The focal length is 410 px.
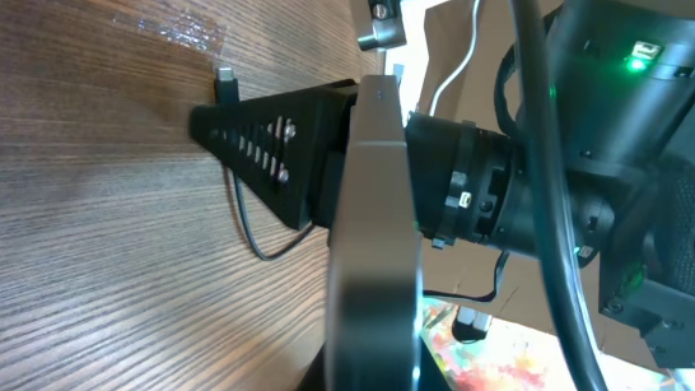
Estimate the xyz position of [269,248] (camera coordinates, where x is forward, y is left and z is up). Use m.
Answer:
(0.337, 0.063, -0.044)

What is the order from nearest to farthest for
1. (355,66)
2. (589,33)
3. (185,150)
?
(589,33), (185,150), (355,66)

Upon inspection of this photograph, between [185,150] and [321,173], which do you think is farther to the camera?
[185,150]

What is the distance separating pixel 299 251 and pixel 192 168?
17.2 centimetres

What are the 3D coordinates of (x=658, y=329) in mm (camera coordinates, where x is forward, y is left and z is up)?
(150, -121, -52)

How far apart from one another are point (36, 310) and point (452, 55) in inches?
27.70

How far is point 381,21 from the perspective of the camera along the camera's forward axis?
0.574 feet

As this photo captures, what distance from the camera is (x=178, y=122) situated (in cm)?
21.9

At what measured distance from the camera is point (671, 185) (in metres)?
0.141

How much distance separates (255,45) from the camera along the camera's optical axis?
255mm

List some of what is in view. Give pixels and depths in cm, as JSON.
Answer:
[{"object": "phone", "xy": [373, 231], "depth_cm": 6.2}, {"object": "green light", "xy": [639, 63], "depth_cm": 12.4}]

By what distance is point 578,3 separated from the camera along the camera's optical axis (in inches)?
5.12

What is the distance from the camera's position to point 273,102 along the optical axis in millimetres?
182

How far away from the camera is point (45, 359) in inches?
7.34

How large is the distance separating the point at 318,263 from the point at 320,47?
0.720ft

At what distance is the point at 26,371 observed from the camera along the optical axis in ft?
0.591

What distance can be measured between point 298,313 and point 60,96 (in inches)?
12.42

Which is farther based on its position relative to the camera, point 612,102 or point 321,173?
point 321,173
